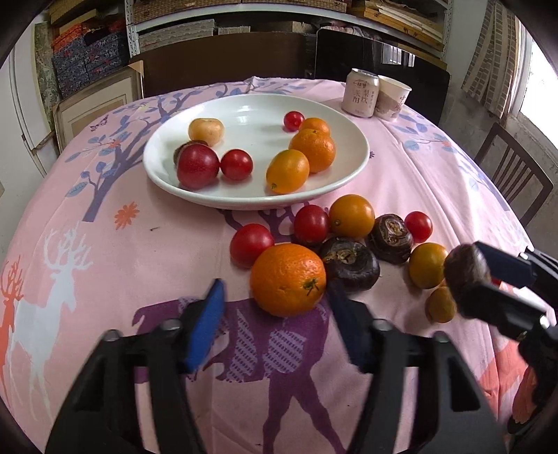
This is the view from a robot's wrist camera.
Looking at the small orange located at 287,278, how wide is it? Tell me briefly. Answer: Somewhere near 43 mm.
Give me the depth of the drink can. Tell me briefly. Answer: Estimated at 292 mm.
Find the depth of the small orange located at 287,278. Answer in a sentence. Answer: The camera is 110 mm from the small orange located at 287,278.
